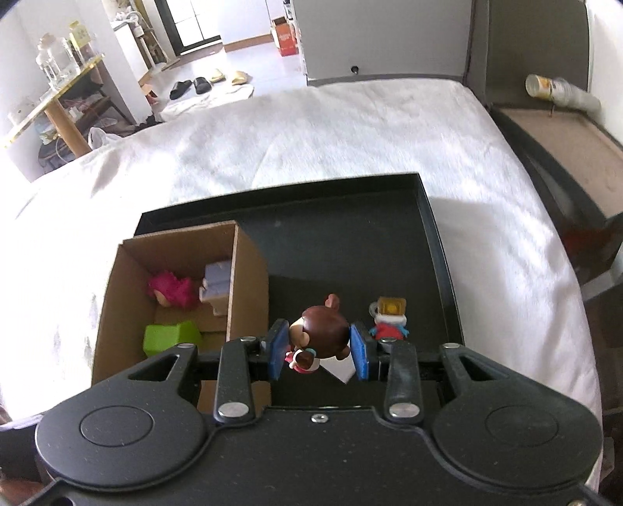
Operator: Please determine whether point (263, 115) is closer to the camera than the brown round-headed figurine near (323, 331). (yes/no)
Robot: no
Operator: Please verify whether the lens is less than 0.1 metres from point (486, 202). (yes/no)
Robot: no
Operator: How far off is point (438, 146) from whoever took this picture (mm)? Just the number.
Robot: 397
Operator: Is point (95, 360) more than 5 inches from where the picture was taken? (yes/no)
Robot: yes
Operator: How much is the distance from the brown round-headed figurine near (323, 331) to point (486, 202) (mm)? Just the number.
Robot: 320
